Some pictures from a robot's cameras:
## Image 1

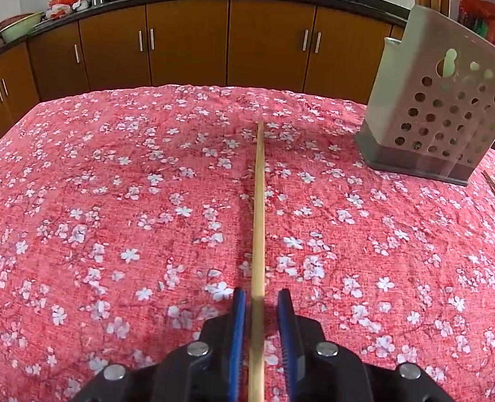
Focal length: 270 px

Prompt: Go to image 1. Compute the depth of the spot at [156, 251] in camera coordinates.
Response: Roughly 5.7 in from the viewpoint.

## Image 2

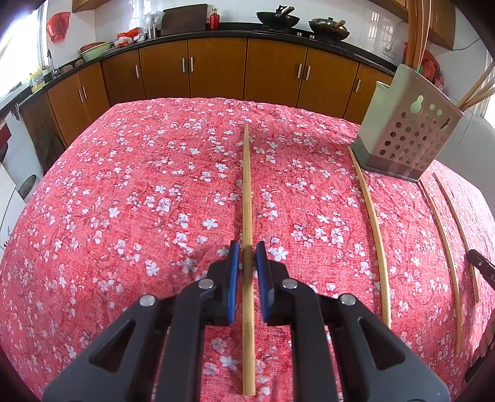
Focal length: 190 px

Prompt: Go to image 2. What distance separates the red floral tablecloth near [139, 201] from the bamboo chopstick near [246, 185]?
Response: It comes to 3.9 in.

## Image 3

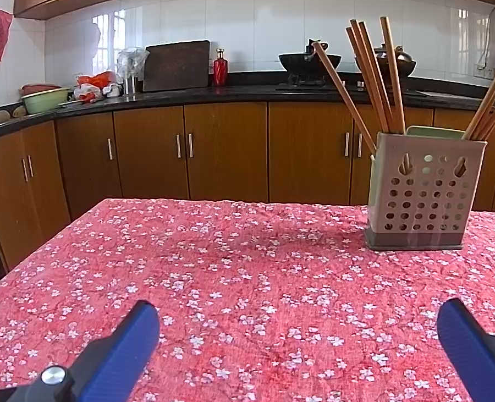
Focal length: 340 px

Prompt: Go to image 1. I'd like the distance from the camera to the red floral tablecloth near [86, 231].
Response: Estimated at 6.0 in.

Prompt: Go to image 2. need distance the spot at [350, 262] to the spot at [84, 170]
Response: It's about 11.9 in.

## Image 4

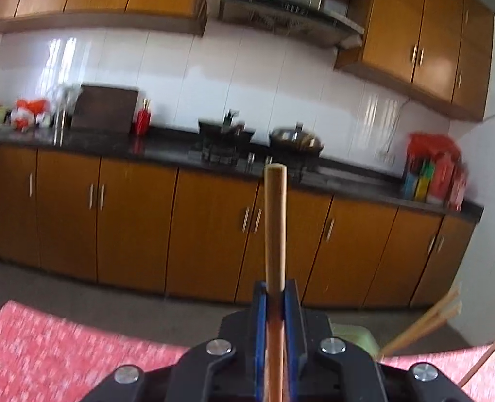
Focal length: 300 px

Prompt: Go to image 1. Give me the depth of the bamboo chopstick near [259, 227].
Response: It's 6.2 in away.

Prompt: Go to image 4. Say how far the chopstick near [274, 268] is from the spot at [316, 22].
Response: Close to 65.4 in.

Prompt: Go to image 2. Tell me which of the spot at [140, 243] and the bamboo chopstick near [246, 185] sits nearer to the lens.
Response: the spot at [140, 243]

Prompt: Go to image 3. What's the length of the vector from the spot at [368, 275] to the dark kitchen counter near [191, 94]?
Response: Around 55.1 in, point to point.

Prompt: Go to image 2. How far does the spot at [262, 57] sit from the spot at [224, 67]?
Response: They're about 10.2 in apart.

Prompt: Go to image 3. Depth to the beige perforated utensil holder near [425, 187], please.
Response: That's 13.9 in.

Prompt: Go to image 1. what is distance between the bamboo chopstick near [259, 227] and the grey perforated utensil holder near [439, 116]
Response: It comes to 6.8 in.

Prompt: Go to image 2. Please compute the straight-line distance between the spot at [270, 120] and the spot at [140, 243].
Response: My estimate is 9.0 in.

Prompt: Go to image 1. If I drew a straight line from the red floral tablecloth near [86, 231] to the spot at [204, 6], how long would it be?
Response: Estimated: 48.5 in.

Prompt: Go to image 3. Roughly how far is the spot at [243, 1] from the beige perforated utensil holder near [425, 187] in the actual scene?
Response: My estimate is 75.3 in.

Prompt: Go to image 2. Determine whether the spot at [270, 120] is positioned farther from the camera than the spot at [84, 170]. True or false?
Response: true

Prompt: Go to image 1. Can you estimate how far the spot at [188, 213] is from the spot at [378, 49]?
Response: ~54.2 in

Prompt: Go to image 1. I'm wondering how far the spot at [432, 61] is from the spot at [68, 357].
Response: Estimated: 11.2 in.

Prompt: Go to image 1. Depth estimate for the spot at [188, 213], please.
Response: The camera is 6.6 in from the spot at [188, 213].

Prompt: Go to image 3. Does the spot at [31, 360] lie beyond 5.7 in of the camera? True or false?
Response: true

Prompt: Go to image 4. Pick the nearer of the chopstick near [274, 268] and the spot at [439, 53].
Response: The chopstick near [274, 268] is closest.

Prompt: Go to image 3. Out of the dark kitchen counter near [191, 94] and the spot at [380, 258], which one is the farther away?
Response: The farther one is the dark kitchen counter near [191, 94].

